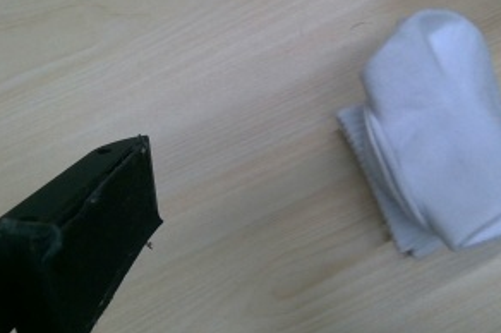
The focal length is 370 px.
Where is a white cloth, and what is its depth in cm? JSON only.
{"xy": [429, 131], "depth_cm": 15.4}
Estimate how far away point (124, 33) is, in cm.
20.5
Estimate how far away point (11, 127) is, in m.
0.192
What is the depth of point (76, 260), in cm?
6.2
